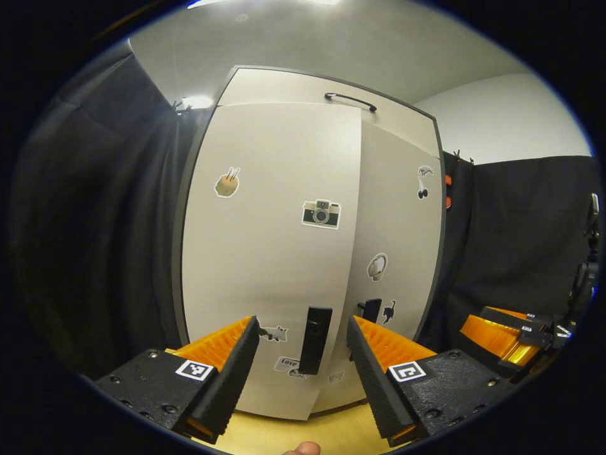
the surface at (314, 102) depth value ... 30.7 centimetres
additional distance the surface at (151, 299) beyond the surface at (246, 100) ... 41.0 centimetres
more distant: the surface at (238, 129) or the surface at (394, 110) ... The surface at (394, 110)
